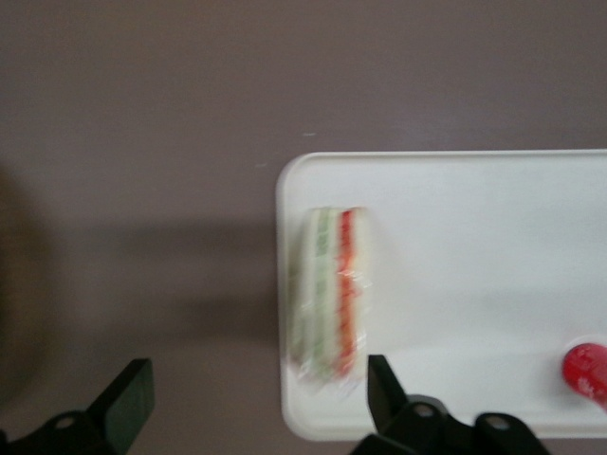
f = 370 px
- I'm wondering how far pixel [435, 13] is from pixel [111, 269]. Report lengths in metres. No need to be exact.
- About 0.37 m
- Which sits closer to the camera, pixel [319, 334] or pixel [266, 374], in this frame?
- Pixel [319, 334]
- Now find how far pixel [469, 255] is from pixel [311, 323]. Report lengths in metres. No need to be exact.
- About 0.17 m
